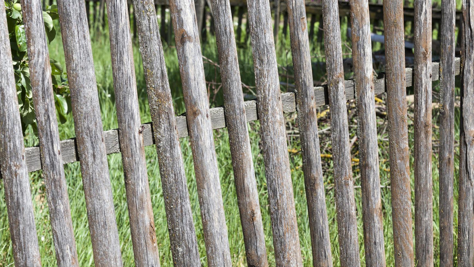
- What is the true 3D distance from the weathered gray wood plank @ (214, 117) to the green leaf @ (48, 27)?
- 0.5m.
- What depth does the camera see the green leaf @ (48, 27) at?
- 1.8m.
